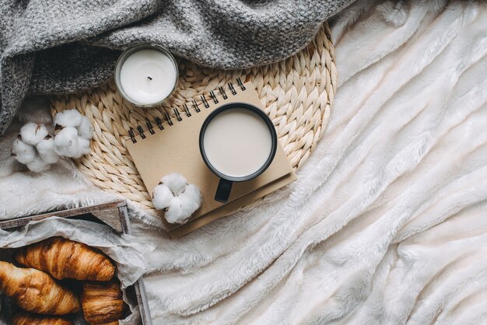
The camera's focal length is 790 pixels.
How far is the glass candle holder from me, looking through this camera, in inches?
36.2 inches
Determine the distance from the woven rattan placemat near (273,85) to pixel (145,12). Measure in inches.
6.9 inches
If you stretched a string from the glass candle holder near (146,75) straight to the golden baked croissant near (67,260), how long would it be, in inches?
9.0 inches
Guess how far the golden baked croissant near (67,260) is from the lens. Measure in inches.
34.5 inches
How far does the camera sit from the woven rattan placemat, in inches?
37.8 inches
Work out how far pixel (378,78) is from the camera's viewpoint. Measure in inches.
39.1 inches
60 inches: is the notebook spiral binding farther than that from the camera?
no
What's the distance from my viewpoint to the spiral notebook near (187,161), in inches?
37.2 inches
